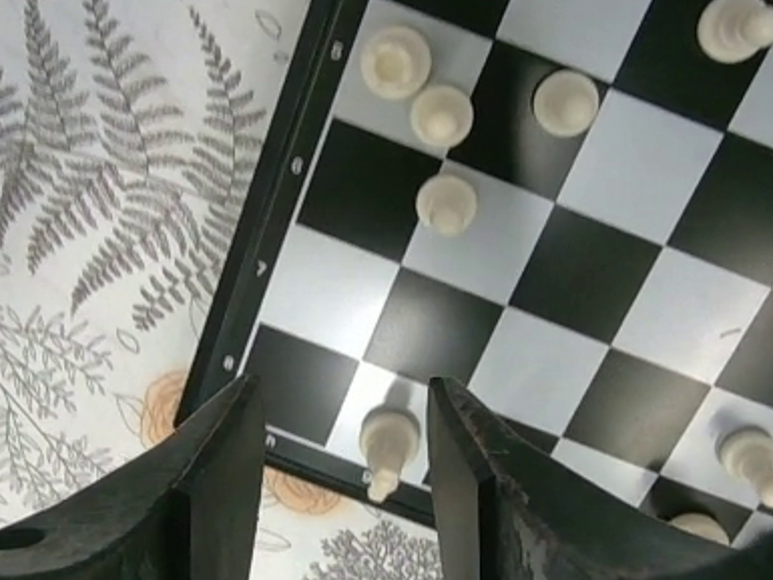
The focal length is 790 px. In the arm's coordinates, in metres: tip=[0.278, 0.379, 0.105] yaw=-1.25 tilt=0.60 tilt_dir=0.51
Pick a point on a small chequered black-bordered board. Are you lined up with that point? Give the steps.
Small chequered black-bordered board: at (753, 245)
Going straight down, the gripper lands at: (378, 291)
Offset right in the image ~ 0.100 m
Offset up in the image ~ 0.015 m
Image right, in the arm's axes = (cos(yaw), sin(yaw)) = (cos(-1.25), sin(-1.25)) = (0.315, -0.949)
Image up, in the arm's axes = (-sin(yaw), cos(yaw)) = (0.949, 0.315)
Move = offset right * image right + offset up * image up = 0.100 * (0.315, -0.949) + 0.015 * (0.949, 0.315) = (0.046, -0.090) m
New position = tip + move = (0.278, 0.379) + (0.046, -0.090) = (0.324, 0.289) m
Distance to move = sqrt(0.046**2 + (-0.090)**2) = 0.101 m
Lined up (within 0.02 m)? 0.101 >= 0.02, so no
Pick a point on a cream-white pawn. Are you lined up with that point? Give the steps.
Cream-white pawn: at (739, 25)
Going straight down, the gripper lands at: (378, 291)
Offset right in the image ~ 0.084 m
Offset up in the image ~ 0.070 m
Image right, in the arm's axes = (cos(yaw), sin(yaw)) = (cos(-1.25), sin(-1.25)) = (0.315, -0.949)
Image up, in the arm's axes = (-sin(yaw), cos(yaw)) = (0.949, 0.315)
Move = offset right * image right + offset up * image up = 0.084 * (0.315, -0.949) + 0.070 * (0.949, 0.315) = (0.093, -0.058) m
New position = tip + move = (0.278, 0.379) + (0.093, -0.058) = (0.371, 0.321) m
Distance to move = sqrt(0.093**2 + (-0.058)**2) = 0.110 m
Lined up (within 0.02 m)? 0.110 >= 0.02, so no
